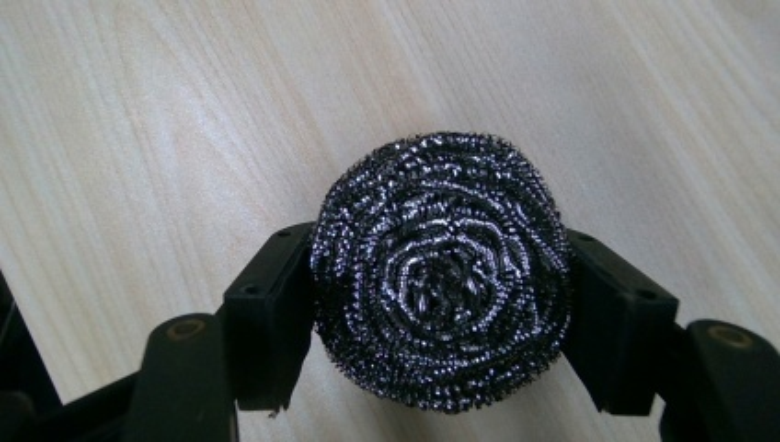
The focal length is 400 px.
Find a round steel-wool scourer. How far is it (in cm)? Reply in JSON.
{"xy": [440, 244], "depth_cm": 7.3}
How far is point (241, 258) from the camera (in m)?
0.12
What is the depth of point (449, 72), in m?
0.12
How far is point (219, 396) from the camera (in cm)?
5.1
